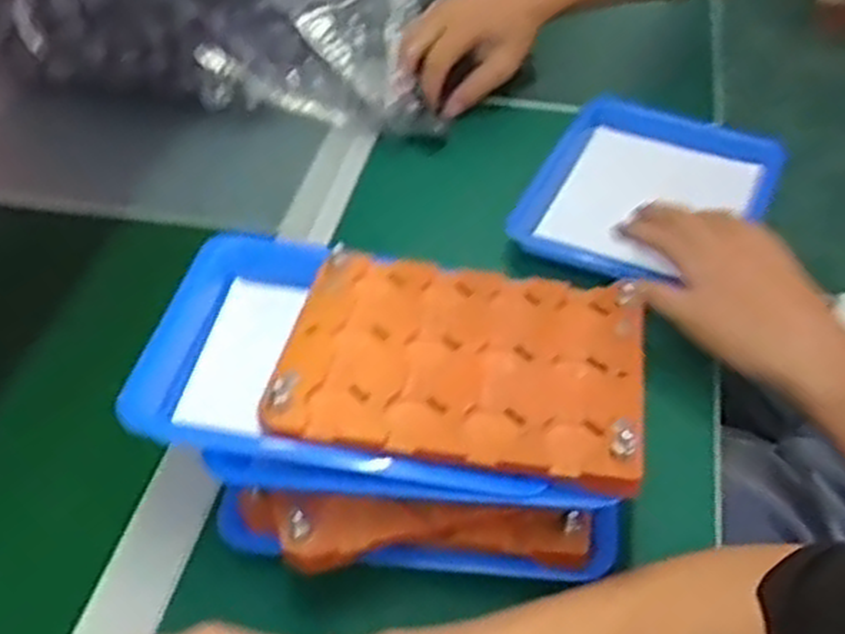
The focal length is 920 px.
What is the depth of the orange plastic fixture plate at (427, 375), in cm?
49.7
